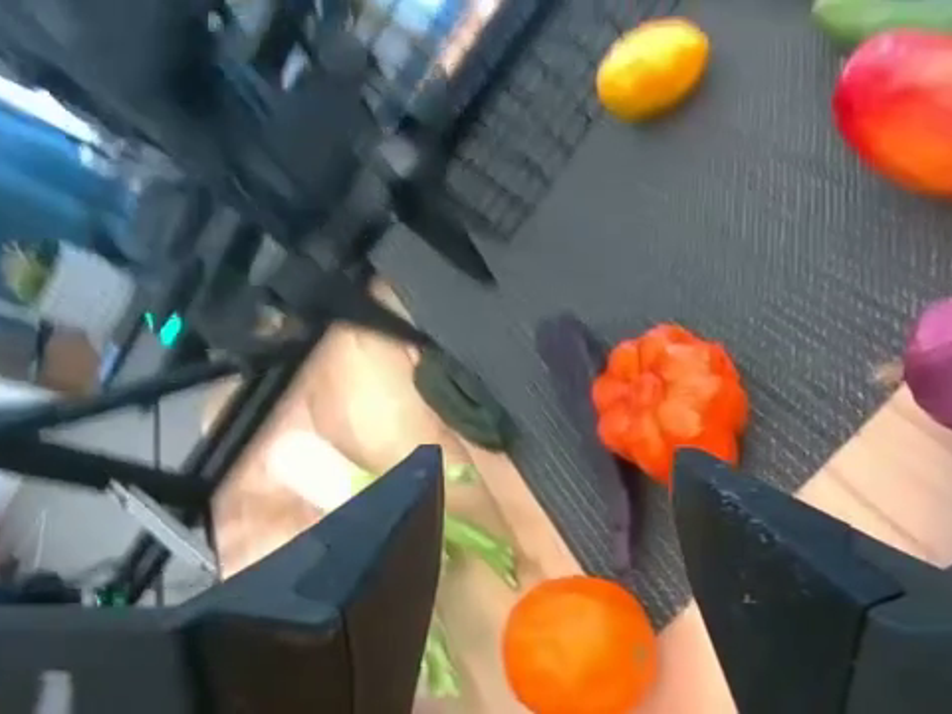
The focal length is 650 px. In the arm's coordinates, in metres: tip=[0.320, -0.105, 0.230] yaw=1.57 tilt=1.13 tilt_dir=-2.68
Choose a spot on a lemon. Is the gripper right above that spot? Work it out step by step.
Lemon: at (655, 64)
Spot straight below the gripper: (941, 650)
Offset right in the image ≈ -0.036 m
Offset up in the image ≈ 0.358 m
Image right, in the arm's axes = (cos(yaw), sin(yaw)) = (cos(1.57), sin(1.57)) = (0.001, 1.000)
Image up, in the arm's axes = (-sin(yaw), cos(yaw)) = (-1.000, 0.001)
Move = offset right × image right + offset up × image up = -0.036 × (0.001, 1.000) + 0.358 × (-1.000, 0.001) = (-0.358, -0.036) m
New position = tip + move = (0.320, -0.105) + (-0.358, -0.036) = (-0.038, -0.141) m
Distance to move = √((-0.358)² + (-0.036)²) = 0.360 m
Lined up (within 0.02 m)? 0.360 ≥ 0.02, so no
